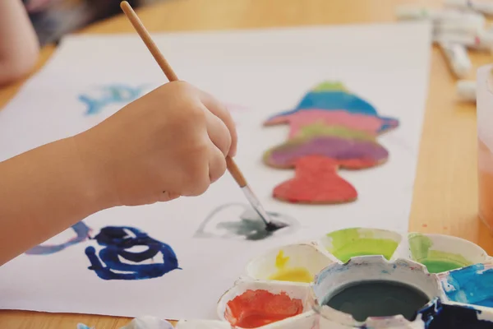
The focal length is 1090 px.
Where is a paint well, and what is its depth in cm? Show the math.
Pixel: (378, 299)
Edges: (322, 302), (429, 299)
Span in pixels = sqrt((429 - 322)^2 + (302 - 299)^2) = 107 px
Real span ≈ 5.0 cm
Depth = focal length * real span / span in pixels = 1090 * 5.0 / 107 = 50.9 cm
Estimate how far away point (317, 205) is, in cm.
62.9
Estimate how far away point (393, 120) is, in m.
0.709
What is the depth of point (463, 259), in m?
0.550
